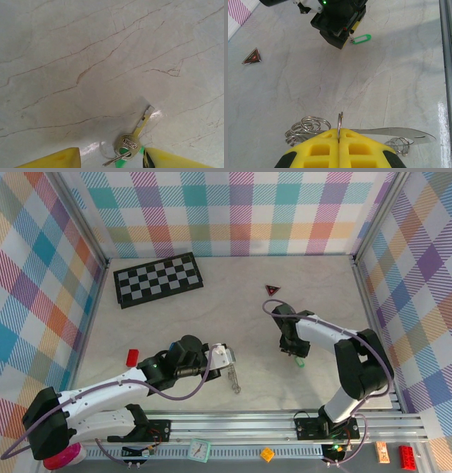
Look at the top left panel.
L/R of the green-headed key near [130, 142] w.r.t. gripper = right
